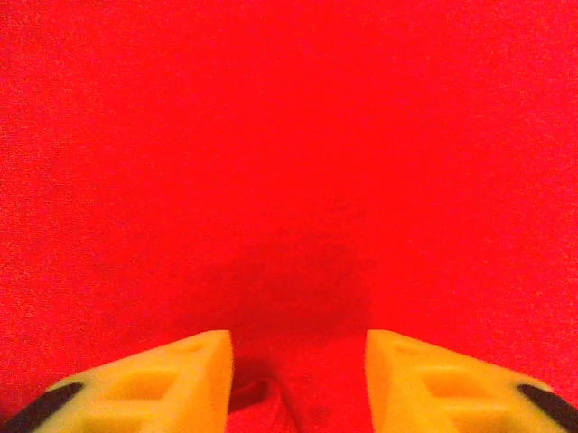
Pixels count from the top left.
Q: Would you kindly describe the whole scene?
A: A vivid red, cloth-like surface fills almost the entire view, with a darker shadowed patch below the middle. Two yellow-orange gripper fingers with dark parts reach in from the lower left and lower right, and a small fold is visible between them near the bottom.
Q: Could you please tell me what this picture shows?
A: It shows a bright red surface that looks like cloth, with the two yellow-orange fingers of a gripper at the bottom edge.
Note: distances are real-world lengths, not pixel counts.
Q: Length of the straight line joining the spot at (556, 377) and the spot at (526, 35)?
A: 4.0 in
Q: Distance, the spot at (514, 135) to the spot at (190, 62)?
A: 3.8 in
Q: I want to know how far the red cloth at (289, 179) is from the camera.
A: 4.0 in
Q: Not the pixel distance, the real one: how far is the spot at (225, 210) from the red cloth at (289, 179)?
A: 0.8 in
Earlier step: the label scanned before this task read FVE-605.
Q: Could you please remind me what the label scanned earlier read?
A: The label read FVE-605.
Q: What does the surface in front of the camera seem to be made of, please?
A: It seems to be made of fabric.
